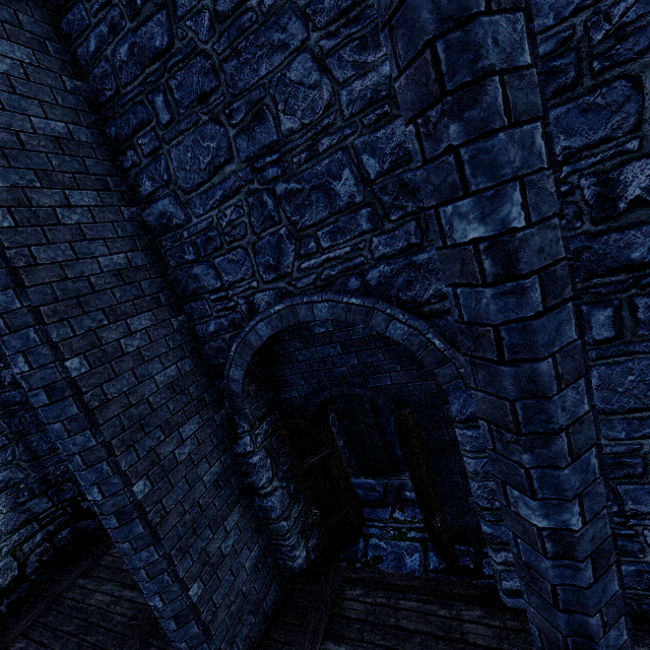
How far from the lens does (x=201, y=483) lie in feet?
14.0

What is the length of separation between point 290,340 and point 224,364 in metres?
1.00

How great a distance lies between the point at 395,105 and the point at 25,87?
3791mm

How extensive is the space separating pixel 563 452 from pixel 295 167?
3204 millimetres

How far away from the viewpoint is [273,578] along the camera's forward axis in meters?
5.06

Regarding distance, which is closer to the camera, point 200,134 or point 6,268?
point 6,268

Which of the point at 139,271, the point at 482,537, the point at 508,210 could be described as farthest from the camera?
the point at 482,537

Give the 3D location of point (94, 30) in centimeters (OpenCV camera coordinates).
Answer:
(-260, -333, 368)

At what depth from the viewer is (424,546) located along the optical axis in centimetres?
514

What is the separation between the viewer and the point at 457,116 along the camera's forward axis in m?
1.23

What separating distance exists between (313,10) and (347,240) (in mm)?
1974

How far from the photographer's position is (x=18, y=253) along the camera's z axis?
3033 mm

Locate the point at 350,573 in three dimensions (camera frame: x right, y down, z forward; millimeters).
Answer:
(404, 3871, 5066)

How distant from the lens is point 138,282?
4.05m

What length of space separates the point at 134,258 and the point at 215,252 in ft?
3.36

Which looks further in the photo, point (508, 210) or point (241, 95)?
point (241, 95)

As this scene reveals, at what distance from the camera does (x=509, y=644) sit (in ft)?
12.1

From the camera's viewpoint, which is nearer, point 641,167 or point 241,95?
point 641,167

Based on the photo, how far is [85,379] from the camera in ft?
10.9

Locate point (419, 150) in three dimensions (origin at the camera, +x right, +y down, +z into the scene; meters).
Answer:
(0.42, -0.76, 1.43)

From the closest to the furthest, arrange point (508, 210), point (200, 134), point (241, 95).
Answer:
point (508, 210) → point (241, 95) → point (200, 134)

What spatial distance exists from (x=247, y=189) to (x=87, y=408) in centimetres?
284

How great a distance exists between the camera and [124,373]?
3670mm
